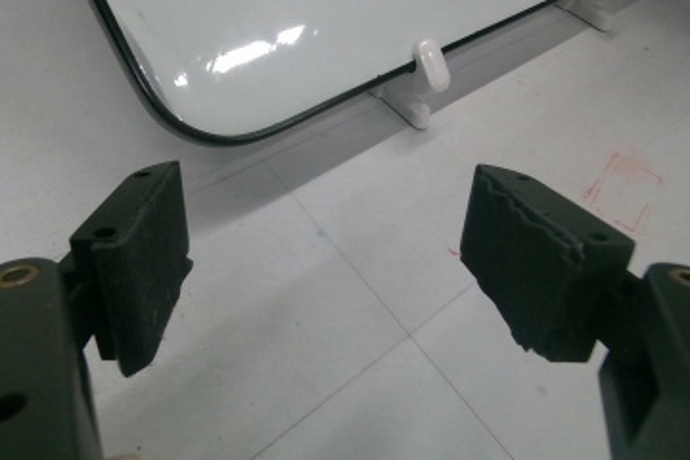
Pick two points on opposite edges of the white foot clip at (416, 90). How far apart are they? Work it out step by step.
Actual size ≈ 3.1 cm
Edges: (397, 111), (445, 61)
Apparent size = √((445 − 397)² + (111 − 61)²) = 69 px
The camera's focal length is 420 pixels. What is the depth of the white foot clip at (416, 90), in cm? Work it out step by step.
Depth = focal length × actual size / apparent size = 420 × 3.1 / 69 = 18.9 cm
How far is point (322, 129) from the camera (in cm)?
19.3
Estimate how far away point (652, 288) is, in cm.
6.7
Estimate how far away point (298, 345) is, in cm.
13.9
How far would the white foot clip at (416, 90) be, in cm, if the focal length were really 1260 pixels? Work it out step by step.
Depth = focal length × actual size / apparent size = 1260 × 3.1 / 69 = 56.6 cm
